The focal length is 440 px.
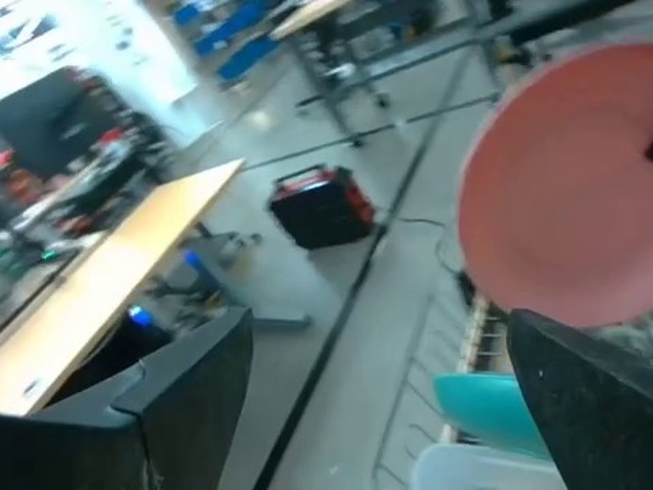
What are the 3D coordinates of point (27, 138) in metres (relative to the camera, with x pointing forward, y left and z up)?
(2.317, 1.540, 0.551)

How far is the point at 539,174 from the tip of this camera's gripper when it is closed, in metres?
0.25

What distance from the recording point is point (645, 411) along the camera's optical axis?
63 mm

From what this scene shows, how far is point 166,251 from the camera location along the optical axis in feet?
5.35

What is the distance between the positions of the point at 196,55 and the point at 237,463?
486.6cm

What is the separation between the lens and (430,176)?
100.91 inches

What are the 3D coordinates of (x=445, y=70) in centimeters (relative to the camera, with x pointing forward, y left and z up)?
(352.2, -96.2, 140.9)

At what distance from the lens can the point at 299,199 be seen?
238.1 cm

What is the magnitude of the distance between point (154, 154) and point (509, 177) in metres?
2.66

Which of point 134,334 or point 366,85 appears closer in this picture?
point 134,334

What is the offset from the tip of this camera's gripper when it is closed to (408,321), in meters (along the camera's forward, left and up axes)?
(1.741, -0.335, -0.305)

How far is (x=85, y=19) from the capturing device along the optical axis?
187.59 inches

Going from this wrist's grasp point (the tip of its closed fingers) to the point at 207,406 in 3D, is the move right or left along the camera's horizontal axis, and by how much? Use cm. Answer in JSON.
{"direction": "left", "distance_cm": 3.5}

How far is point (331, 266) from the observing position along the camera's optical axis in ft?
8.02

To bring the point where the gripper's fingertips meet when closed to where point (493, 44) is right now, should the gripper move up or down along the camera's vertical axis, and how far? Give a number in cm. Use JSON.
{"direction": "up", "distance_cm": 47.1}

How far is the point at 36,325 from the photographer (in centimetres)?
176.9

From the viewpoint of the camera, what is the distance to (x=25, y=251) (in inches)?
93.33

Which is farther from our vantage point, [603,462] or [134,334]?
[134,334]

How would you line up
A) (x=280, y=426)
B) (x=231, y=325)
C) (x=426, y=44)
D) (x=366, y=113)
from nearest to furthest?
(x=231, y=325) → (x=280, y=426) → (x=426, y=44) → (x=366, y=113)

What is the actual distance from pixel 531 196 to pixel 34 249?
265.9 cm

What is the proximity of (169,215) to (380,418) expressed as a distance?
3.899ft

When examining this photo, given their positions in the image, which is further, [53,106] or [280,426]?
[53,106]

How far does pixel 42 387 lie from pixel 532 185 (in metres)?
1.50

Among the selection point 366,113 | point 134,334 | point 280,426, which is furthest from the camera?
point 366,113

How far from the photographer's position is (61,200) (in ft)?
8.19

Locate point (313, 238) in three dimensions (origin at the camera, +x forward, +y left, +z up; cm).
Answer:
(258.3, 7.3, 3.5)

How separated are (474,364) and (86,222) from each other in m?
2.56
